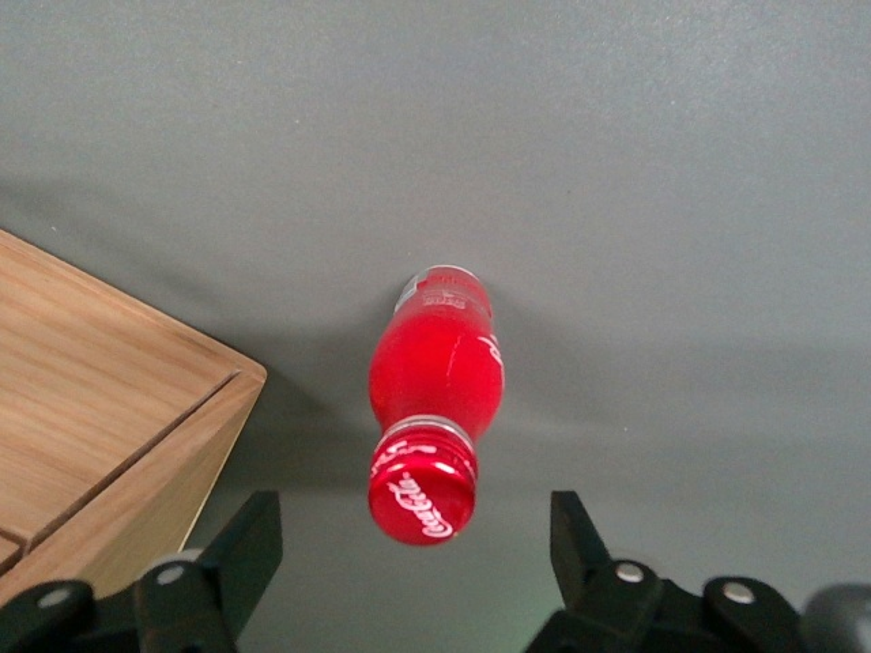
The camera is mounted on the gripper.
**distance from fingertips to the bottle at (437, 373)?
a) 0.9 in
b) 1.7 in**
b

